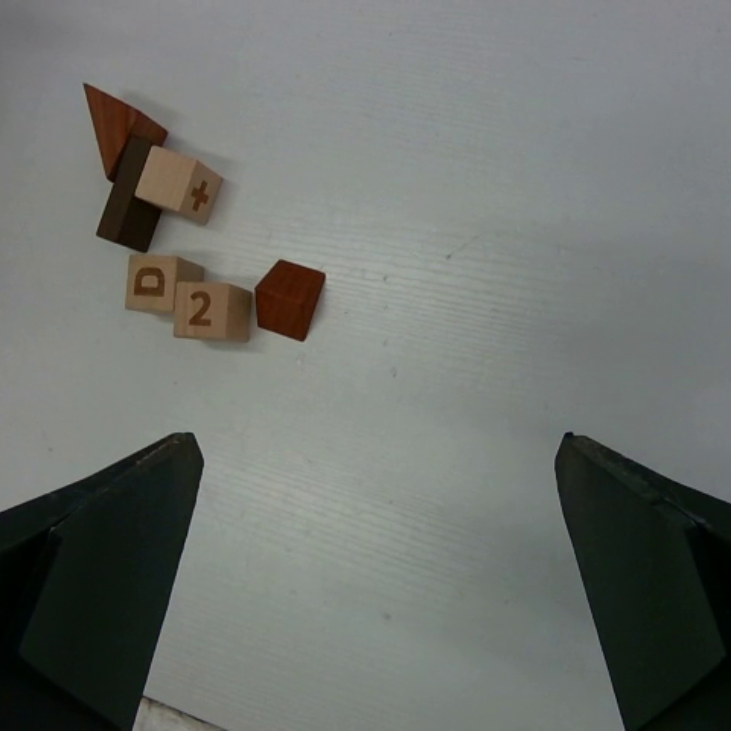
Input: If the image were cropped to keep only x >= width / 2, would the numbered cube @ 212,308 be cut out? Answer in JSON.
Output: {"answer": "yes"}
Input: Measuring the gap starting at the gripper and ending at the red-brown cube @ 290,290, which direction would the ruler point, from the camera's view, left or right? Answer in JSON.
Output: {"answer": "left"}
